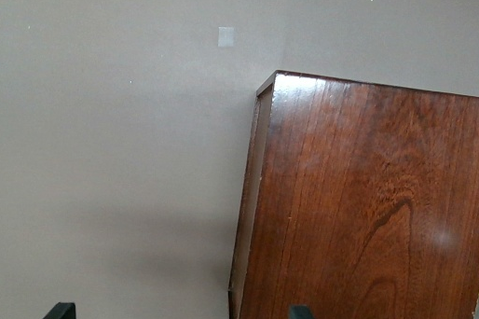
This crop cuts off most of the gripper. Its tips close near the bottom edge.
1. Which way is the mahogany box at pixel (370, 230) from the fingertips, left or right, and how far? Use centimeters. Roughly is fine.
Best guess: 19 cm to the right.
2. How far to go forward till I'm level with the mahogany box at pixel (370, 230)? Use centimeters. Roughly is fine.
I'd say 22 cm.
